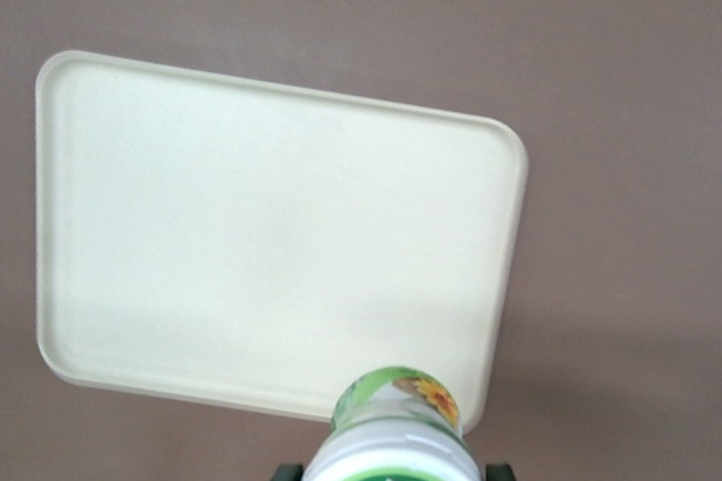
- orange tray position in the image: Not in this picture.
